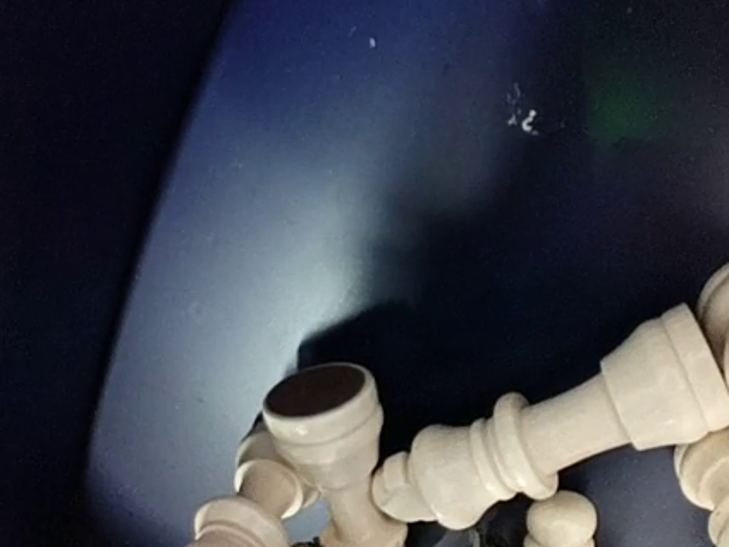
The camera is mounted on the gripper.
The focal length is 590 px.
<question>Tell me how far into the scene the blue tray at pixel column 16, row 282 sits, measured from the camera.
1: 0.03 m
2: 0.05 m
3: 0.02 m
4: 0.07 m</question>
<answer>4</answer>
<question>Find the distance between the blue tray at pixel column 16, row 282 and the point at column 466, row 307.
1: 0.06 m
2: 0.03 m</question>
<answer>1</answer>
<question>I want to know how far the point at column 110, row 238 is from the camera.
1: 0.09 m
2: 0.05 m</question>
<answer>1</answer>
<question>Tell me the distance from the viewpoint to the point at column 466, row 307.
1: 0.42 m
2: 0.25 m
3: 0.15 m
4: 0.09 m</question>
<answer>4</answer>
